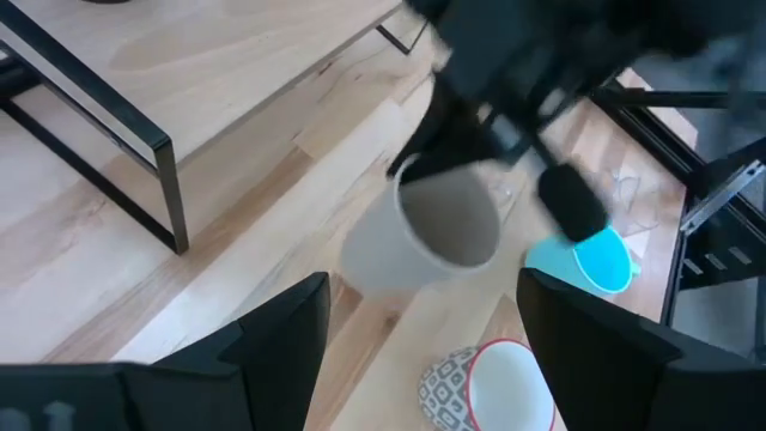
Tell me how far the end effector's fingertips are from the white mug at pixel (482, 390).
23.0 centimetres
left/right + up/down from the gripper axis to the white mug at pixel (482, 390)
6.4 centimetres to the right, 17.1 centimetres down
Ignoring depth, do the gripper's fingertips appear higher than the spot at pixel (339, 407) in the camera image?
yes
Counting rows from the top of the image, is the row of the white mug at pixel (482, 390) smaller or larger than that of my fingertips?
larger
